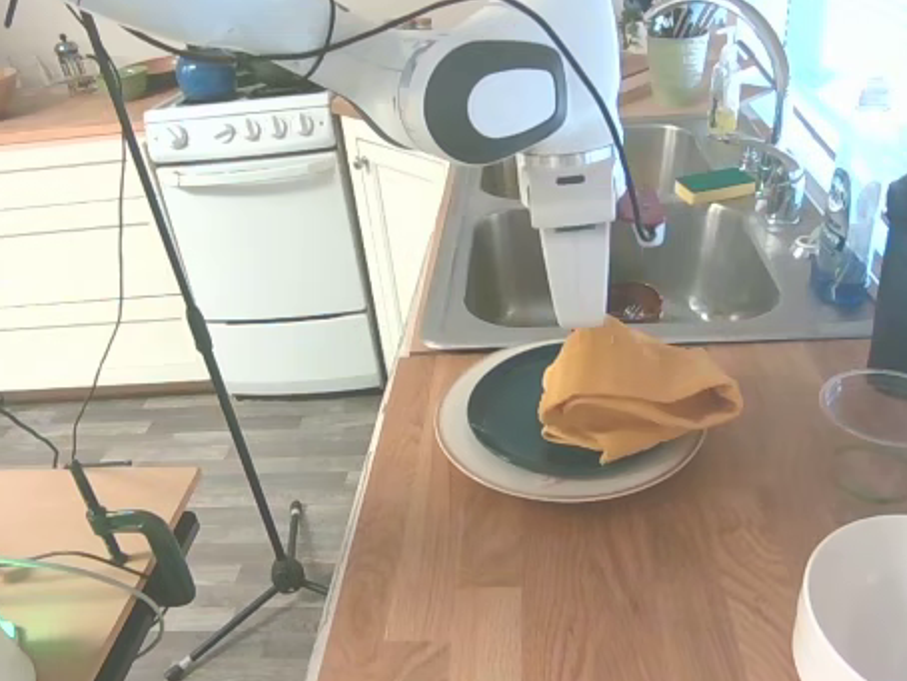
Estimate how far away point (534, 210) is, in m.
0.585
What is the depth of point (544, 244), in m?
0.591
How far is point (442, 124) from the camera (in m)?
0.544
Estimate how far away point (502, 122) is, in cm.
54.9
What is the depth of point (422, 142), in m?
0.579
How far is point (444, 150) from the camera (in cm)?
55.9
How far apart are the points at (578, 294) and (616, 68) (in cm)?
17.2
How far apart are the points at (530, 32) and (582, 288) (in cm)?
18.7
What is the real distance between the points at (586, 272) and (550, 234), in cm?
4.0
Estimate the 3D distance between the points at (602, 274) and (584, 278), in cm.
1.4
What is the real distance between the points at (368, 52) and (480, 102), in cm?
13.4
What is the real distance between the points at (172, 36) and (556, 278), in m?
0.307
